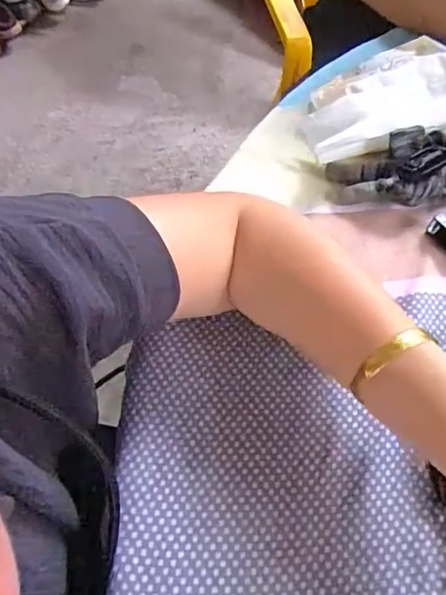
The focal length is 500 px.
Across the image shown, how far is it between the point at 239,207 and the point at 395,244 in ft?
0.475

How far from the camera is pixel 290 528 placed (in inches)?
11.81

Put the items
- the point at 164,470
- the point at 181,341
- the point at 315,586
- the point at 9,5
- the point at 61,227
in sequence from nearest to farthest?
the point at 61,227, the point at 315,586, the point at 164,470, the point at 181,341, the point at 9,5

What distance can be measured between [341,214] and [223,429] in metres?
0.201

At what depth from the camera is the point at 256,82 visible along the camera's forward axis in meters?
1.967

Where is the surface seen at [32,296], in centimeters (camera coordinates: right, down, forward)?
(-9.0, -0.2, 24.5)

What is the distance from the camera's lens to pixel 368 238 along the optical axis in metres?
0.396

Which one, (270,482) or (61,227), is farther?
(270,482)

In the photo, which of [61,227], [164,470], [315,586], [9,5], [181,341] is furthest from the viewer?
[9,5]

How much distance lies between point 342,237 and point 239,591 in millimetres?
250

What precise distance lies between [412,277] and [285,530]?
0.198 m

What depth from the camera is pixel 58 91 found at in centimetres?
182.9

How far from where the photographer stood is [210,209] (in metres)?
0.328

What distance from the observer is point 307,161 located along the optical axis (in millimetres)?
447

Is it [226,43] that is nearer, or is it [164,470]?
[164,470]

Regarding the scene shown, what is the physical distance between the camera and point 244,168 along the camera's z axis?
45.8cm

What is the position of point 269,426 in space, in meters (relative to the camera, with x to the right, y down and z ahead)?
(0.031, 0.080, 0.329)

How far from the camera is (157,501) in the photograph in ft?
1.011

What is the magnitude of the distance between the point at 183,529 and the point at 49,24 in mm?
2647

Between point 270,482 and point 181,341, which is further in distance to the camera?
point 181,341

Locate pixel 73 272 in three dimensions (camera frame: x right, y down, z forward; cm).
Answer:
(-7.3, -1.4, 25.1)

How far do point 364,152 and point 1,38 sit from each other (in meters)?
2.333

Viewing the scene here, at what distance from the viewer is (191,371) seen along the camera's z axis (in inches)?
13.56
